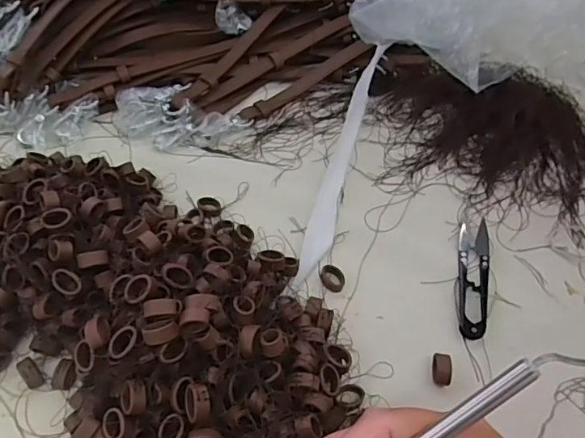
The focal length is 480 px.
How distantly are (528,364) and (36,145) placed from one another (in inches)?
16.80

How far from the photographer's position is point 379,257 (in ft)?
1.260

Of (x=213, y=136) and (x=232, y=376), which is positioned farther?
(x=213, y=136)

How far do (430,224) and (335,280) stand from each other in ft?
0.322

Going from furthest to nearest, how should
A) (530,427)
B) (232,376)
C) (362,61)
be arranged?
(362,61) → (530,427) → (232,376)

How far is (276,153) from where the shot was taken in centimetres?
44.3

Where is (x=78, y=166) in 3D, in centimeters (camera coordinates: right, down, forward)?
(-17.4, -4.2, 37.7)

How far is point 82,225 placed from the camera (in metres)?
0.333

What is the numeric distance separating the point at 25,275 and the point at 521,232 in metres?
0.379

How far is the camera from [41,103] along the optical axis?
45.0 centimetres

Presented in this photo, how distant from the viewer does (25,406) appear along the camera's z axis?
31.4 centimetres

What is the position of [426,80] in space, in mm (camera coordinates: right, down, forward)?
(132, -136, 476)

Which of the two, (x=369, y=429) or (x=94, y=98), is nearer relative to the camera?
(x=369, y=429)

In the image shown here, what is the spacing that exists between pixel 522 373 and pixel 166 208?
0.939 ft

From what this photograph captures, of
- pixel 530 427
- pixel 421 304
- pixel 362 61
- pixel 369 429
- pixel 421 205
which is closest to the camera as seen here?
pixel 369 429

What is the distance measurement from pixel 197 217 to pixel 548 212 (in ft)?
0.960

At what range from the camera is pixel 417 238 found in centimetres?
39.5

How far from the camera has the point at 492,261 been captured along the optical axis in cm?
37.8

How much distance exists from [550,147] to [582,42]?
143 millimetres

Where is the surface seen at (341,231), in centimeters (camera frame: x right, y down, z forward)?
(4.0, 1.0, 39.4)

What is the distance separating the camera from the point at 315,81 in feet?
1.577

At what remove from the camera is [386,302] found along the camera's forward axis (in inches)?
14.41

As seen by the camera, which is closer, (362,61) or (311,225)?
(311,225)
